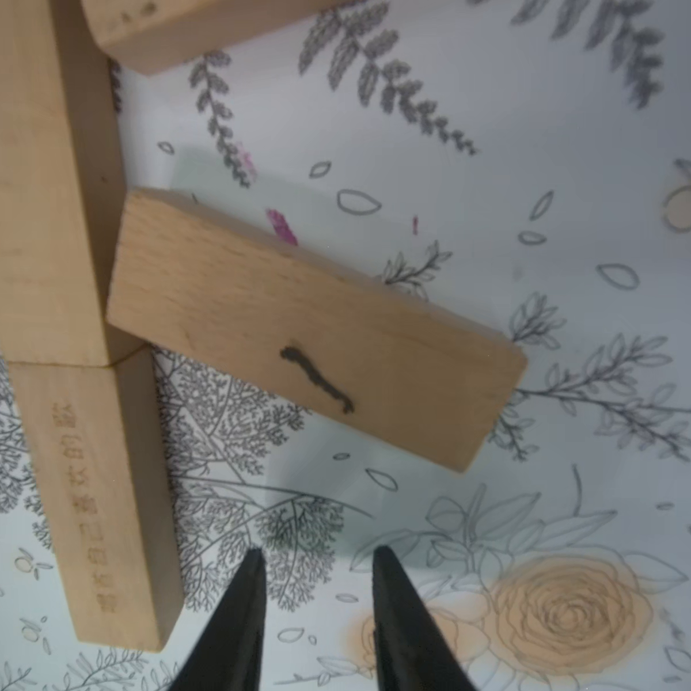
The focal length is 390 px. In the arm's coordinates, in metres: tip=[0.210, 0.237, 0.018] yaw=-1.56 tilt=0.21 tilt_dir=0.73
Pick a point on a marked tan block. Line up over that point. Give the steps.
Marked tan block: at (221, 293)
Spot straight below the gripper: (320, 544)
Gap right in the picture ≈ -0.016 m
Gap up in the picture ≈ 0.064 m
Picture right, in the arm's axes = (cos(yaw), sin(yaw)) = (cos(-1.56), sin(-1.56)) = (0.011, -1.000)
Picture up, in the arm's axes = (-sin(yaw), cos(yaw)) = (1.000, 0.011)
Move = gap right · picture right + gap up · picture up = -0.016 · (0.011, -1.000) + 0.064 · (1.000, 0.011) = (0.064, 0.017) m
New position = tip + move = (0.210, 0.237) + (0.064, 0.017) = (0.274, 0.254) m
Length of the move = √(0.064² + 0.017²) = 0.066 m
Lined up already (within 0.02 m)? 0.066 ≥ 0.02, so no
